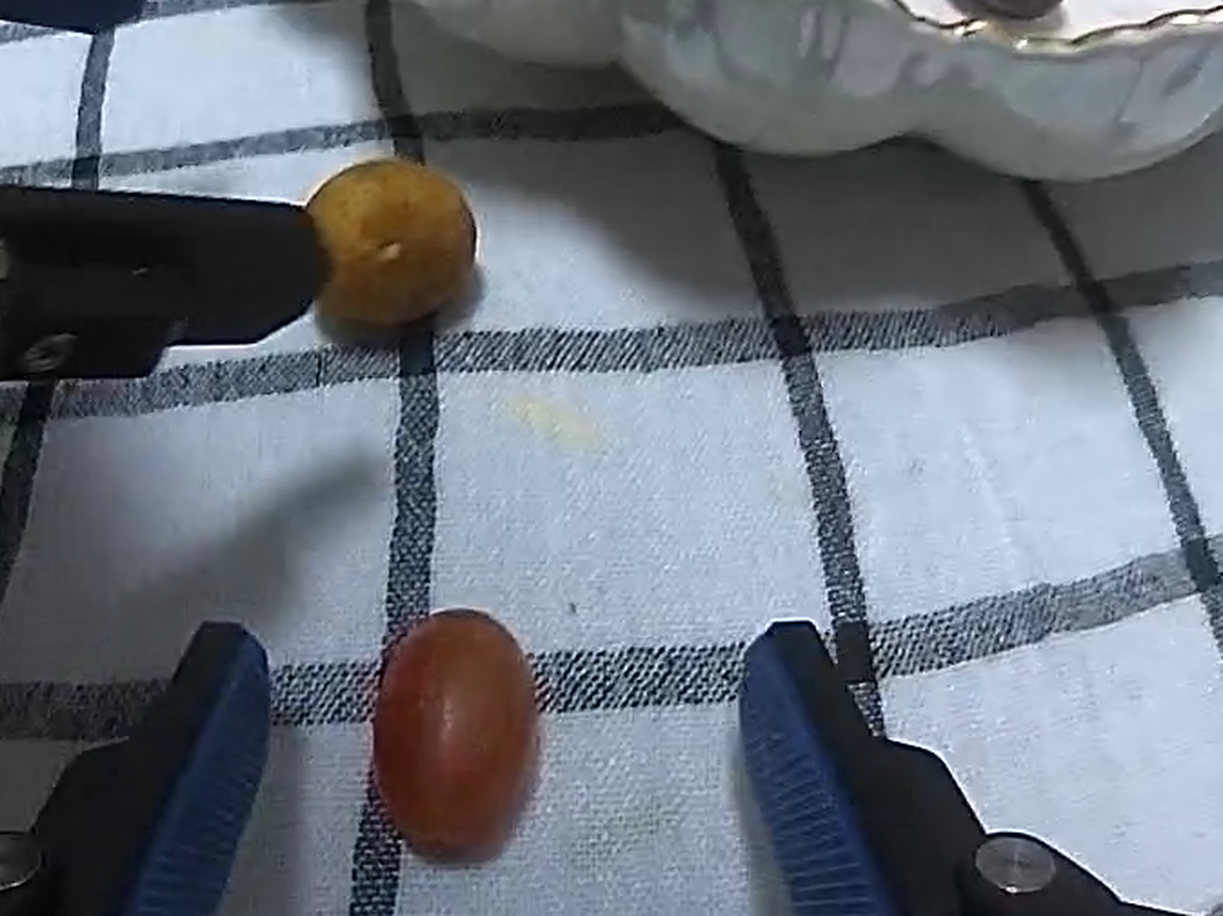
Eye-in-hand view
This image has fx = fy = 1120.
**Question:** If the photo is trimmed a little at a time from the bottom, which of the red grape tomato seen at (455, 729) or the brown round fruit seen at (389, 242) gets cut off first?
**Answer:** The red grape tomato.

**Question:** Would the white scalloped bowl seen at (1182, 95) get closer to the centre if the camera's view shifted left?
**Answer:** No.

